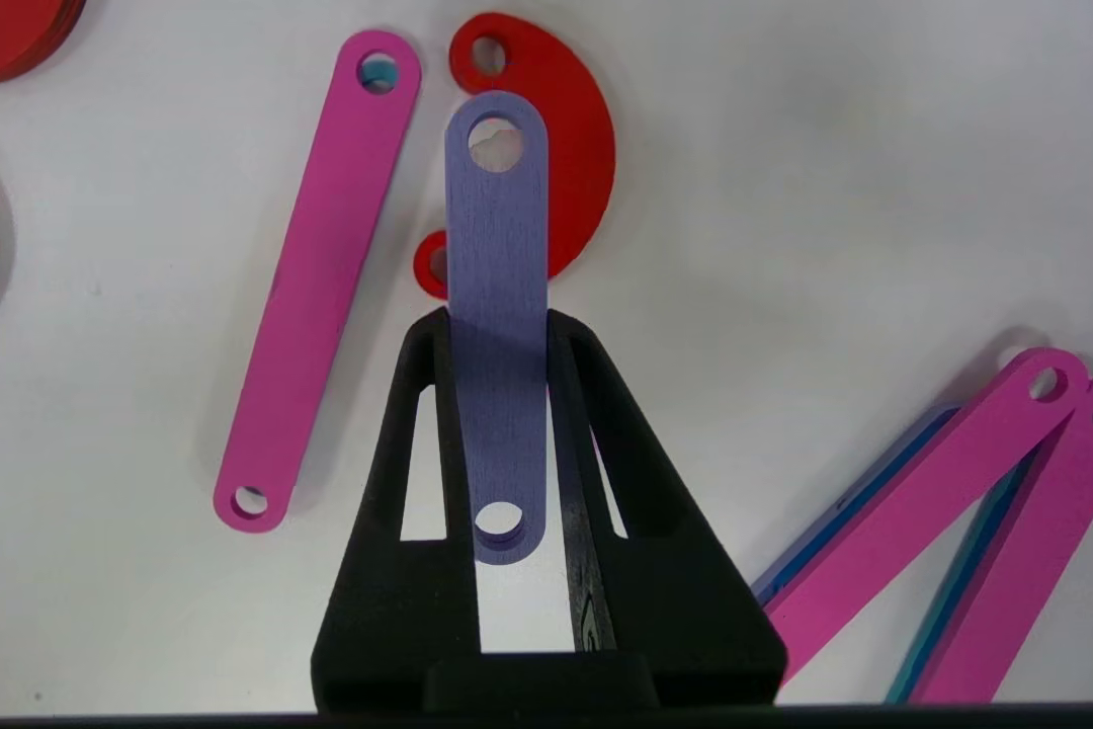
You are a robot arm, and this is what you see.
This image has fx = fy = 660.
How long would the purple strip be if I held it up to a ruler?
89 millimeters.
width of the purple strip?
18 millimeters.
